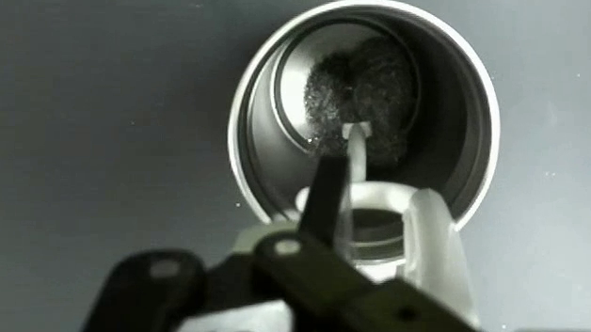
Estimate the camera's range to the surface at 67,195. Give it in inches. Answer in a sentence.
Seen from the camera, the surface at 67,195 lies at a depth of 18.2 inches.
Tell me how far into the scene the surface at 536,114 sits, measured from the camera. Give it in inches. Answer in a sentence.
The z-distance from the camera to the surface at 536,114 is 17.2 inches.
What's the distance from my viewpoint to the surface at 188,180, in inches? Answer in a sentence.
Looking through the camera, the surface at 188,180 is about 18.0 inches away.
